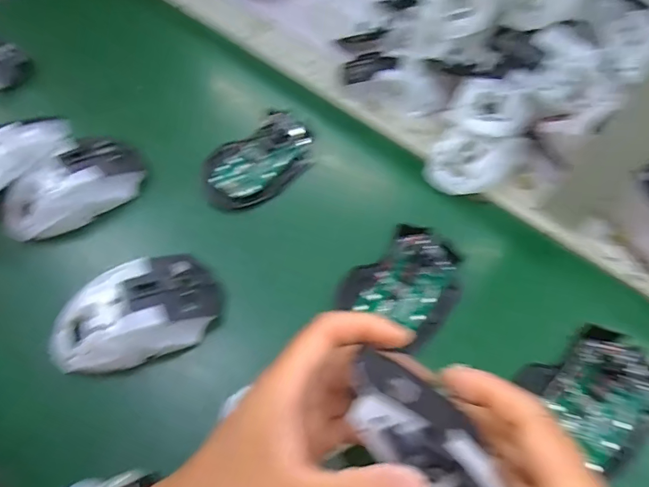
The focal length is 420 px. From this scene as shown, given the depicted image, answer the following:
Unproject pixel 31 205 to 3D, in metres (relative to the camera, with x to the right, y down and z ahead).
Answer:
(-0.228, -0.029, 0.323)

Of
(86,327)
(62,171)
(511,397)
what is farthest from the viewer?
(62,171)

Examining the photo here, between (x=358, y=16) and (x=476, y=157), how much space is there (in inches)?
9.06

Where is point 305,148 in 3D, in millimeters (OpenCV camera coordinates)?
(-18, -87, 391)

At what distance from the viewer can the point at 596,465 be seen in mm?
265

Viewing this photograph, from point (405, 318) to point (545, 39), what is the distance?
0.290m

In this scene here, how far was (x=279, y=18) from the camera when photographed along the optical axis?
0.497 meters

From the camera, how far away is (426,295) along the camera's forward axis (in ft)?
1.055

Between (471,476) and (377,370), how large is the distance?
5.2cm

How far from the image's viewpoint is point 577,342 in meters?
0.307

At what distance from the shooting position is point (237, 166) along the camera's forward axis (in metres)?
0.373

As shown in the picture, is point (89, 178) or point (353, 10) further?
point (353, 10)

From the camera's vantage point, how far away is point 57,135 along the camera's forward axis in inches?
13.47

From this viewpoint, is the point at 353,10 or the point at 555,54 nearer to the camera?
the point at 555,54

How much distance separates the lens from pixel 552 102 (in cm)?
39.8

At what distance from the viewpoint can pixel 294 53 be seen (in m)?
0.472

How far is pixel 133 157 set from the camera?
1.186ft

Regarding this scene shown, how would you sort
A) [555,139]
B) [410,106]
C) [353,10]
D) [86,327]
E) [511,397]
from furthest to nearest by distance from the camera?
[353,10]
[410,106]
[555,139]
[86,327]
[511,397]

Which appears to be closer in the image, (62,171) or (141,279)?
(141,279)

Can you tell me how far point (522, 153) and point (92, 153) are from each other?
1.179 feet

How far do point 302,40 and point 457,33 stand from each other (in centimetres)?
18.1

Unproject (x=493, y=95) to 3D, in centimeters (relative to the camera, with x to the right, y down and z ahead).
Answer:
(14.9, -13.0, 38.0)

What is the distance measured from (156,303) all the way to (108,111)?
289 mm
